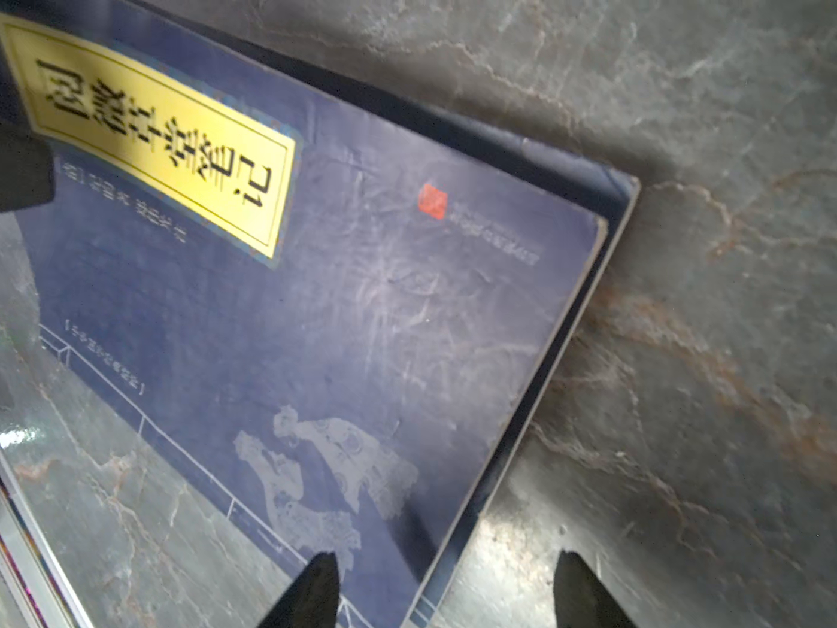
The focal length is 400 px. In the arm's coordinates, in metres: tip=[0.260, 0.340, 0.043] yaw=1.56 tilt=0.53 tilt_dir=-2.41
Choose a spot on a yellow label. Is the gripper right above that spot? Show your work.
Yellow label: at (205, 153)
Where the gripper would land: (452, 556)
Offset right in the image ≈ -0.071 m
Offset up in the image ≈ 0.099 m
Image right, in the arm's axes = (cos(yaw), sin(yaw)) = (cos(1.56), sin(1.56)) = (0.011, 1.000)
Image up, in the arm's axes = (-sin(yaw), cos(yaw)) = (-1.000, 0.011)
Move = offset right × image right + offset up × image up = -0.071 × (0.011, 1.000) + 0.099 × (-1.000, 0.011) = (-0.100, -0.070) m
Goal = tip + move = (0.260, 0.340) + (-0.100, -0.070) = (0.160, 0.270) m
Length of the move = √((-0.100)² + (-0.070)²) = 0.122 m
Lined up (within 0.02 m)? 0.122 ≥ 0.02, so no
